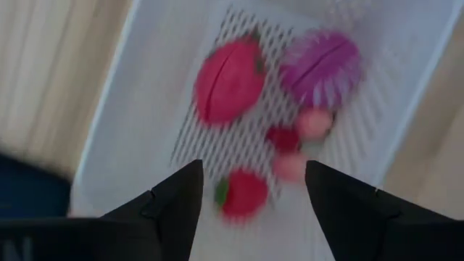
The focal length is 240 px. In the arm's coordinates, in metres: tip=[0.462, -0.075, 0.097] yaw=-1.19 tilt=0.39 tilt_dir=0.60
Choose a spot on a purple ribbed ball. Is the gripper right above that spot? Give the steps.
Purple ribbed ball: at (323, 65)
Where the gripper would land: (255, 156)
Offset right in the picture ≈ 0.048 m
Offset up in the picture ≈ 0.067 m
Picture right, in the arm's axes = (cos(yaw), sin(yaw)) = (cos(-1.19), sin(-1.19)) = (0.372, -0.928)
Picture up, in the arm's axes = (-sin(yaw), cos(yaw)) = (0.928, 0.372)
Move = offset right × picture right + offset up × picture up = 0.048 × (0.372, -0.928) + 0.067 × (0.928, 0.372) = (0.080, -0.020) m
Target = tip + move = (0.462, -0.075) + (0.080, -0.020) = (0.542, -0.095) m
Length of the move = √(0.080² + (-0.020)²) = 0.082 m
Lined up (within 0.02 m)? 0.082 ≥ 0.02, so no
